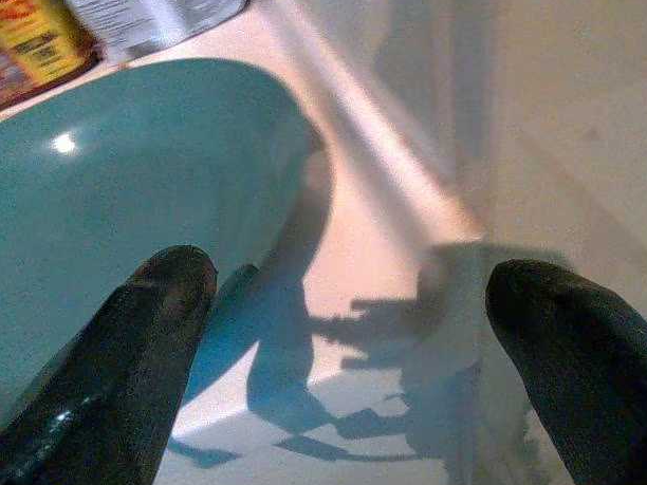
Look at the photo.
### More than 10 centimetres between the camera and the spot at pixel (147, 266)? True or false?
False

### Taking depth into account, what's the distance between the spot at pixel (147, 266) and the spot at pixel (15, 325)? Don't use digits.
Twelve centimetres

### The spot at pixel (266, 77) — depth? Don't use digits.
Twenty centimetres

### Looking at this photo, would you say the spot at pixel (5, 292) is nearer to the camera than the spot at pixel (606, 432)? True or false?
False

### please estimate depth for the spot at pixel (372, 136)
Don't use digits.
Sixteen centimetres

